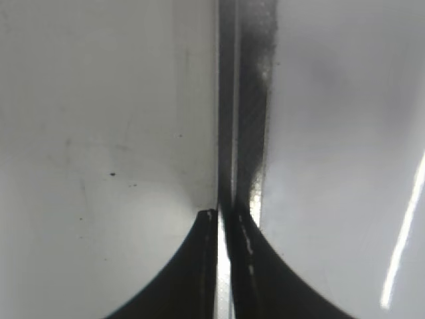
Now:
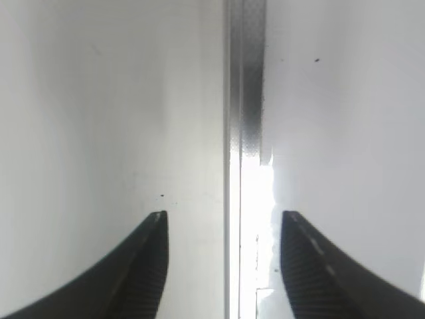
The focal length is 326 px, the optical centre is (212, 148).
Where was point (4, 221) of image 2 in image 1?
out of view
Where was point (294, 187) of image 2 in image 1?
[322, 169]
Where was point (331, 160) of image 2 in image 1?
[385, 127]
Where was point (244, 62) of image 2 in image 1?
out of view
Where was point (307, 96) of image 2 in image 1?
[358, 17]
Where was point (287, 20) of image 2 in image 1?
out of view
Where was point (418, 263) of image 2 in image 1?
out of view
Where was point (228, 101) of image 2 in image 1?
[221, 24]
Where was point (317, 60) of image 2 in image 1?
out of view
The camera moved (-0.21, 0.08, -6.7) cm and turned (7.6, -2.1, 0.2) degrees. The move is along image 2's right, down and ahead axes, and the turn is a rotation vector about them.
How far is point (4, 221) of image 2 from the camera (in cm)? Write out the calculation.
Match in image 1: out of view, so can't triangulate
Depth by eye ≈ 18.6 cm
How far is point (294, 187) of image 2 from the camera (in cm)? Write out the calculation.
Match in image 1: (322, 169)
Lens distortion: small
Without the rotation = (322, 169) rotated by (-7.6, 2.1, -0.2) degrees = (338, 213)
Parallax in x = 338 − 294 = 44 px
Pixels from centre = 338 − 212 = 126 px
Depth = (focal length × move right − pixels from centre × move ahead) / parallax = (326 × (-0.21) − 126 × (-6.7)) / 44 = (-68.46 − (-844.2)) / 44 = 775.74 / 44 = 17.6 cm
